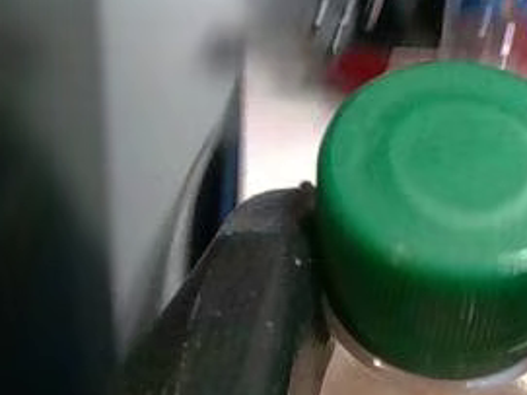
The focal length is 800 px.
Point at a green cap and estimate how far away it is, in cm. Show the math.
Pixel: (457, 176)
Edges: (458, 63), (458, 378)
Apparent size = 378 - 63 = 315 px
Actual size ≈ 3.4 cm
Depth = focal length * actual size / apparent size = 800 * 3.4 / 315 = 8.6 cm
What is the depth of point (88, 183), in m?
0.730
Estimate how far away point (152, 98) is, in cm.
83.2
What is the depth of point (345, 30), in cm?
68.2
